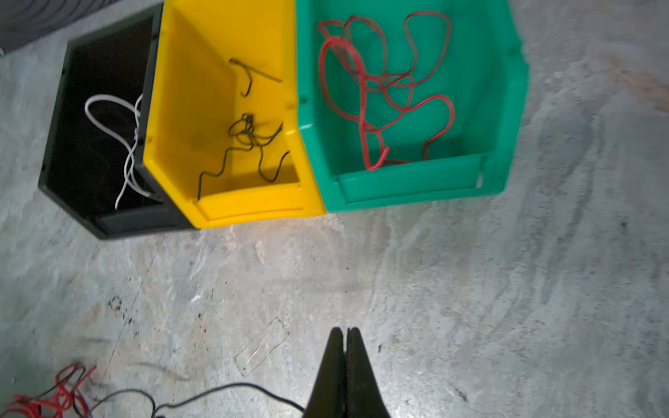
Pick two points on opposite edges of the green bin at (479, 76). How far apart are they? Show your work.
True span ≈ 12.1 cm
Edge pixels: (298, 106), (524, 102)
Span in pixels = sqrt((524 - 298)^2 + (106 - 102)^2) = 226 px
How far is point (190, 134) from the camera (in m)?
0.197
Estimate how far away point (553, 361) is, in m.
0.152
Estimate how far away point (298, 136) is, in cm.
14.3
